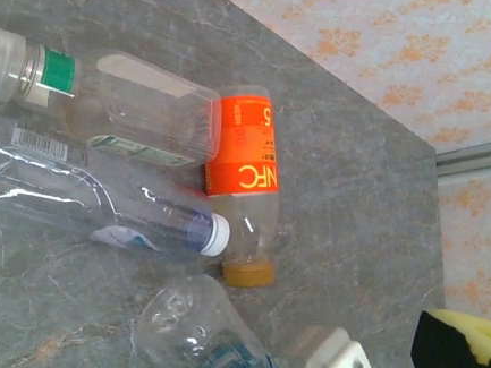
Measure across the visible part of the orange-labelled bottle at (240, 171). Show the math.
Physical size ≈ 15.5 cm
Edge pixels: (234, 86), (249, 286)
Size in pixels = √((249 - 234)² + (286 - 86)²) = 201 px
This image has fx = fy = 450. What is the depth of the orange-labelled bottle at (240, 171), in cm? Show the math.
Depth = focal length × physical size / size in pixels = 450 × 15.5 / 201 = 34.7 cm
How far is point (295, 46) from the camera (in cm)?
51.2
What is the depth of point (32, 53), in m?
0.256
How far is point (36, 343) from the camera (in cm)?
27.3
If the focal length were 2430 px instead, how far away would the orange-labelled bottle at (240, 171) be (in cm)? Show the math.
Depth = focal length × physical size / size in pixels = 2430 × 15.5 / 201 = 187.4 cm
